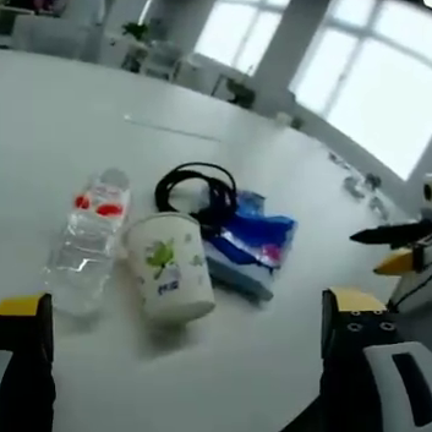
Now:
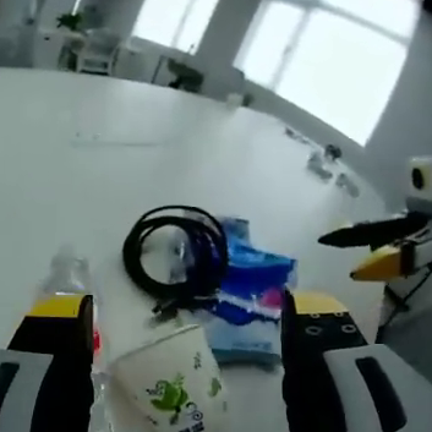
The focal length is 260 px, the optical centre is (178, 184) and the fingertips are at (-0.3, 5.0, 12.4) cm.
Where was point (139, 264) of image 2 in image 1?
[166, 198]
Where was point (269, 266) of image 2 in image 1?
[271, 222]
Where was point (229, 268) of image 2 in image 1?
[236, 216]
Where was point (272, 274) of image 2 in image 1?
[272, 230]
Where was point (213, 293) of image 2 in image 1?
[219, 229]
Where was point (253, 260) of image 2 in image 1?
[259, 216]
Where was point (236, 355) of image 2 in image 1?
[227, 276]
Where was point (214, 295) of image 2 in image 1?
[220, 232]
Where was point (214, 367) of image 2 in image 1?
[200, 251]
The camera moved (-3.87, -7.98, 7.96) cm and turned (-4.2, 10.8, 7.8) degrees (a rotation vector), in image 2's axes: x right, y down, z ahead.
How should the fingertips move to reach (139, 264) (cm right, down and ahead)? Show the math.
In image 1: (166, 198)
Lens distortion: small
With the camera's turn undone = (166, 198) rotated by (4.2, -10.8, -7.8) degrees = (117, 184)
Parallax in y = 184 - 264 = -80 px
Pixels from centre = 184 - 184 = 0 px
Depth = (focal length × move down - pixels from centre × move ahead) / parallax = (260 × (-7.98) - 0 × 7.96) / (-80) = (-2074.8 - 0) / (-80) = -2074.8 / (-80) = 25.9 cm
Right of the camera ≈ -4.1 cm
Down from the camera ≈ 8.3 cm
Offset = (right, down, depth) - fingertips = (-4.1, 8.3, 25.9) - (-0.3, 5.0, 12.4) = (-3.8, 3.3, 13.5) cm
Between the fingers? no
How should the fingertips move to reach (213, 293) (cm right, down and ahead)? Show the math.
In image 1: (219, 229)
Lens distortion: too large to triangulate
Depth ≈ 24.2 cm
Right of the camera ≈ 3.5 cm
Down from the camera ≈ 10.9 cm
Offset = (right, down, depth) - fingertips = (3.5, 10.9, 24.2) - (-0.3, 5.0, 12.4) = (3.8, 5.9, 11.8) cm
Between the fingers? no
